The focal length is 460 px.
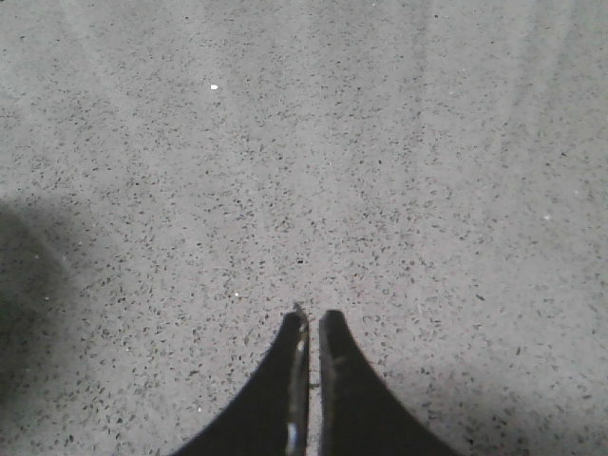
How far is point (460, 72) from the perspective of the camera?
0.338 meters

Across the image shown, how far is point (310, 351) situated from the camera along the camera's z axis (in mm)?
92

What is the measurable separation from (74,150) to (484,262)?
28.1 centimetres

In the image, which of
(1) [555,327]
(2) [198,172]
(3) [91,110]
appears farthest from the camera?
(3) [91,110]

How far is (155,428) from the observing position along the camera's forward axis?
19.9 cm

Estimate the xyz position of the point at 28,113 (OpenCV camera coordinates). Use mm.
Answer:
(-222, -83, 372)

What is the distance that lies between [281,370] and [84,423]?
0.538ft

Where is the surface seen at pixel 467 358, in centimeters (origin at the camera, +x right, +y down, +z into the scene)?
(6.9, 6.1, 20.3)

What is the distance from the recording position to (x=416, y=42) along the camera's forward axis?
0.371 metres

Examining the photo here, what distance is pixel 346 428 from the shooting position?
68 millimetres

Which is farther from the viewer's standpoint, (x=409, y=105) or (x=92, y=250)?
(x=409, y=105)

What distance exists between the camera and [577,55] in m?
0.335

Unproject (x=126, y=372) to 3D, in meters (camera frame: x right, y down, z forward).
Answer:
(-0.084, 0.072, 0.218)

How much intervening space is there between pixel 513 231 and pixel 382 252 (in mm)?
68

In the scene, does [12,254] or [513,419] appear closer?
[513,419]

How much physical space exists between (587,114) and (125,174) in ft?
0.979

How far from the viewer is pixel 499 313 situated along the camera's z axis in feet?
0.704

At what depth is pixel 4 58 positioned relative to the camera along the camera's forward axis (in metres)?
0.437

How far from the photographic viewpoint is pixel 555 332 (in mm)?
205

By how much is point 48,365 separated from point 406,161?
221mm

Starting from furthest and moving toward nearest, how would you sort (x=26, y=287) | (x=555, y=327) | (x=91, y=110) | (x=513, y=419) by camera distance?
(x=91, y=110), (x=26, y=287), (x=555, y=327), (x=513, y=419)

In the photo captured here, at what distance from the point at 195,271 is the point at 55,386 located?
8.2 cm

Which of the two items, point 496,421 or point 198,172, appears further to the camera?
point 198,172
